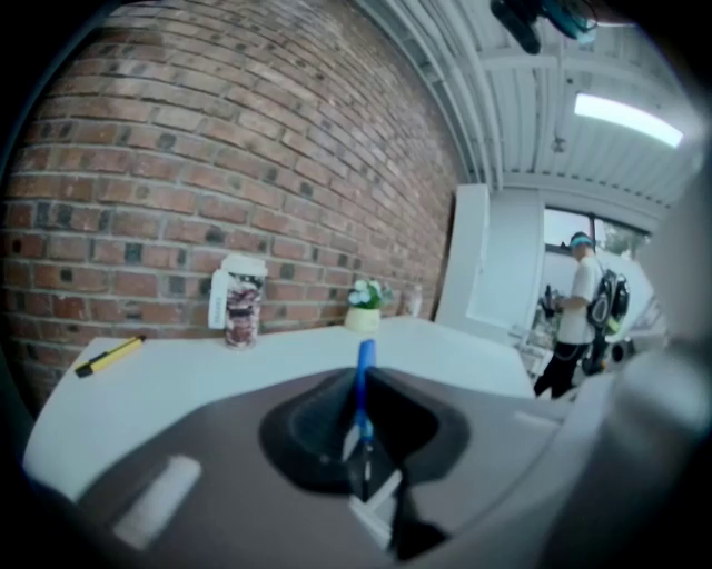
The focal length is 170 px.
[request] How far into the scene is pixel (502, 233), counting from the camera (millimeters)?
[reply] Close to 1853 mm.
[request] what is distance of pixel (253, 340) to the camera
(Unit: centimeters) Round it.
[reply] It's 30 cm away.
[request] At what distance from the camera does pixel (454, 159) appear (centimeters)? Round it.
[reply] 130 cm, roughly.
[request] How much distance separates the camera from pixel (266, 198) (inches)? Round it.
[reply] Looks like 14 in.
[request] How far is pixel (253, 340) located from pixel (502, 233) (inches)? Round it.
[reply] 112 in
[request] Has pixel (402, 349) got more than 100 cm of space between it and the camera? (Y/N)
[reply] N
